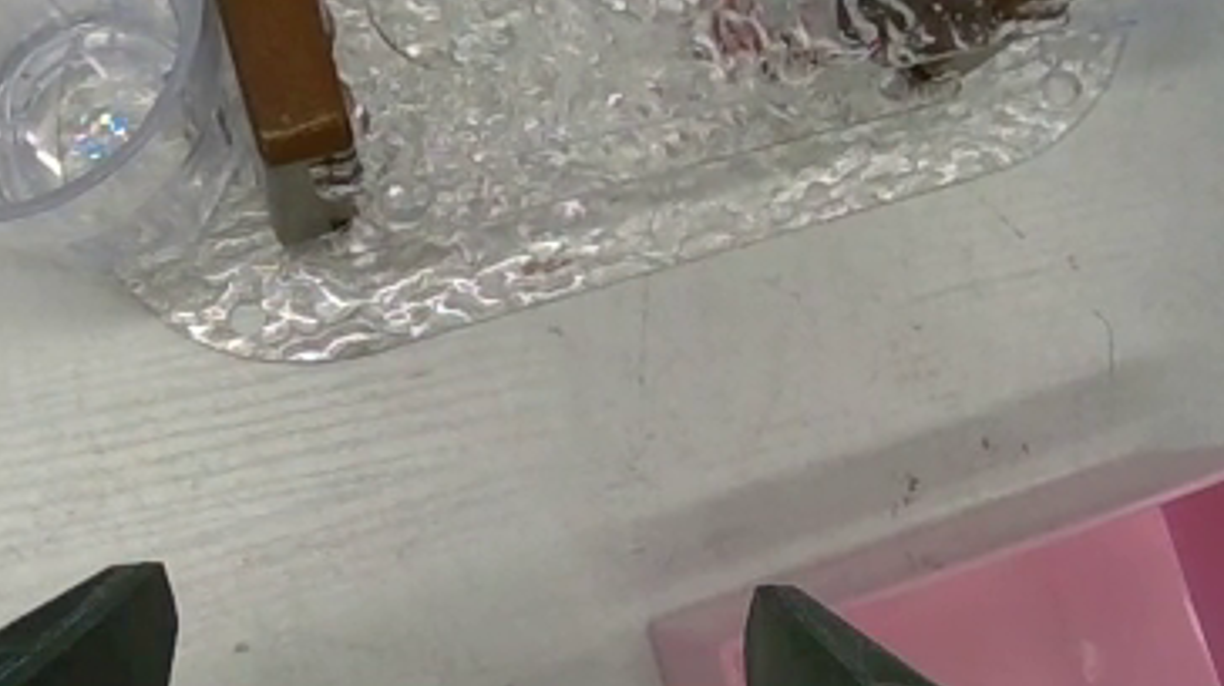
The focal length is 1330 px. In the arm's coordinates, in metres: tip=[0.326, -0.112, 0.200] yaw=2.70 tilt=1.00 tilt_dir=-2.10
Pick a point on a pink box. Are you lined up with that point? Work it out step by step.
Pink box: at (1181, 617)
Where the gripper would land if lowered vertically: (392, 602)
Error right in the image ≈ 0.212 m
Error up in the image ≈ -0.003 m
Image right, in the arm's axes = (cos(yaw), sin(yaw)) = (cos(2.70), sin(2.70)) = (-0.904, 0.427)
Image up, in the arm's axes = (-sin(yaw), cos(yaw)) = (-0.427, -0.904)
Move = error right × image right + error up × image up = 0.212 × (-0.904, 0.427) + (-0.003) × (-0.427, -0.904) = (-0.190, 0.093) m
Goal = tip + move = (0.326, -0.112) + (-0.190, 0.093) = (0.136, -0.019) m
Distance to move = √((-0.190)² + 0.093²) = 0.212 m
Lined up (within 0.02 m)? 0.212 ≥ 0.02, so no
